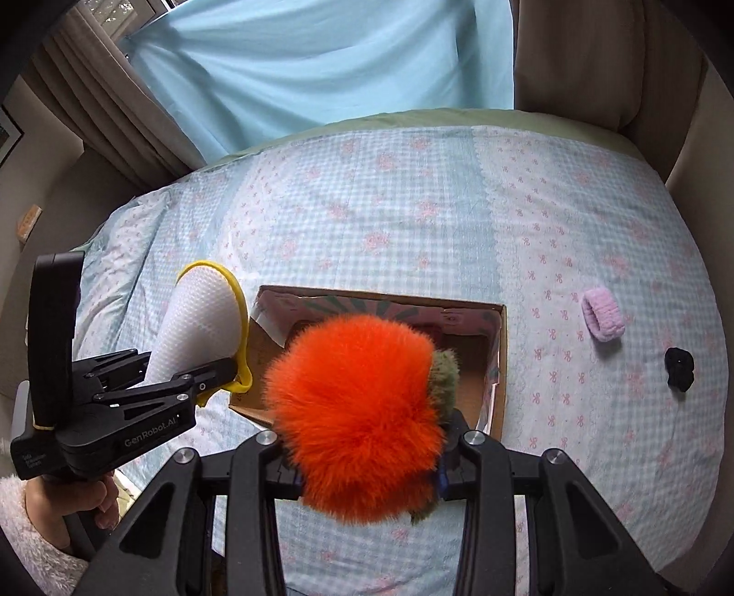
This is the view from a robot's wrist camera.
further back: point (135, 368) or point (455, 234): point (455, 234)
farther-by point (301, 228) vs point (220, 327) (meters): 0.351
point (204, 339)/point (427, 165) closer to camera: point (204, 339)
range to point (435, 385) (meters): 0.086
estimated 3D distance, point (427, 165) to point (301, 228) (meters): 0.284
